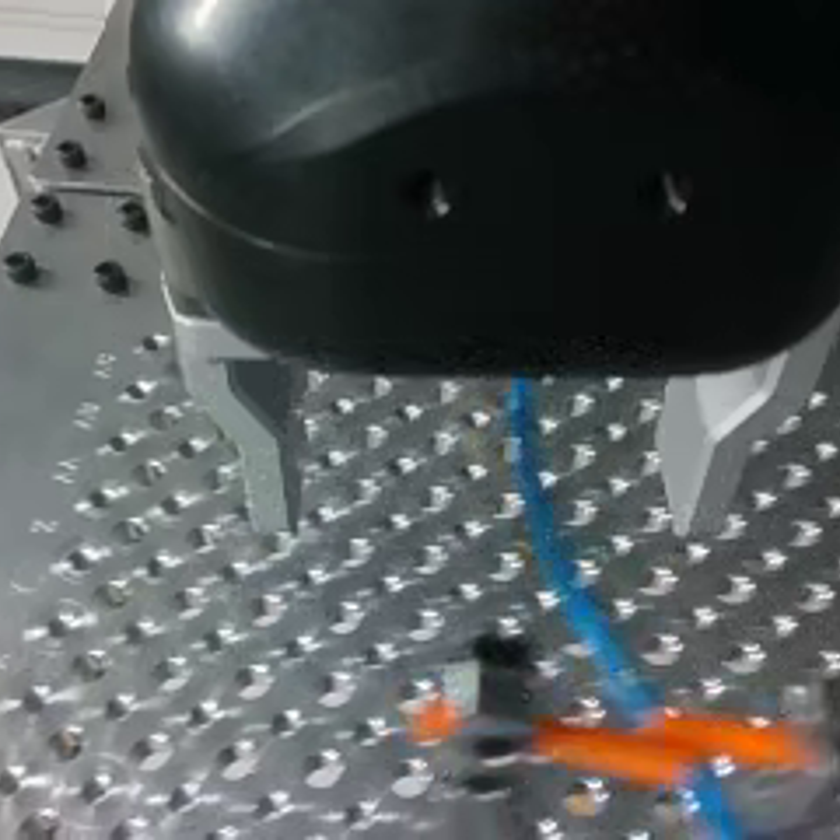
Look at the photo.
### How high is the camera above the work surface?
~0.238 m.

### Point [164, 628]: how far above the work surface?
~0.000 m.

